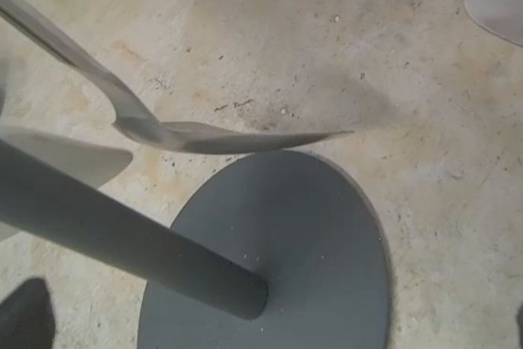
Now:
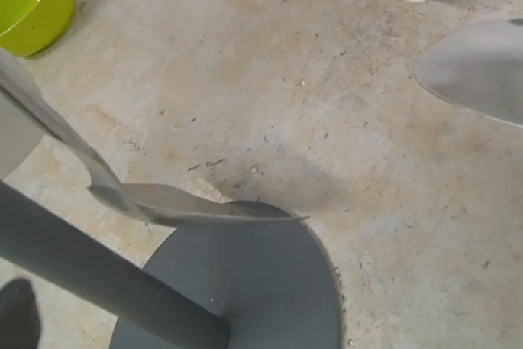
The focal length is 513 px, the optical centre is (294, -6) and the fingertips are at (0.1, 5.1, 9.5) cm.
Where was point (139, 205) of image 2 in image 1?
[172, 130]
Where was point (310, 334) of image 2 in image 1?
[354, 289]
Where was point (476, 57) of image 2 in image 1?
out of view
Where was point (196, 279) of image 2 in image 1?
[227, 235]
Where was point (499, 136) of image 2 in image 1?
out of view
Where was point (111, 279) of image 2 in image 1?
[134, 240]
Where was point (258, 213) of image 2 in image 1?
[288, 159]
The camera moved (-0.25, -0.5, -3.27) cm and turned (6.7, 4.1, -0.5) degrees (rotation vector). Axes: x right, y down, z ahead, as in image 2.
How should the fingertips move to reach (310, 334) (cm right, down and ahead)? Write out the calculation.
Match in image 1: (354, 289)
Lens distortion: small, but non-square pixels can throw off triangulation
Estimated depth ≈ 24.7 cm
Right of the camera ≈ 0.8 cm
Down from the camera ≈ 15.2 cm
From the fingertips = (right, down, depth) − fingertips = (0.8, 15.2, 24.7) − (0.1, 5.1, 9.5) = (0.7, 10.1, 15.2) cm
Between the fingers? no
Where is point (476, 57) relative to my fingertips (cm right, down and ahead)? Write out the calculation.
Match in image 1: out of view, so can't triangulate
Estimated depth ≈ 27.4 cm
Right of the camera ≈ 9.7 cm
Down from the camera ≈ 3.1 cm
From the fingertips = (right, down, depth) − fingertips = (9.7, 3.1, 27.4) − (0.1, 5.1, 9.5) = (9.6, -2.0, 17.9) cm
Between the fingers? no
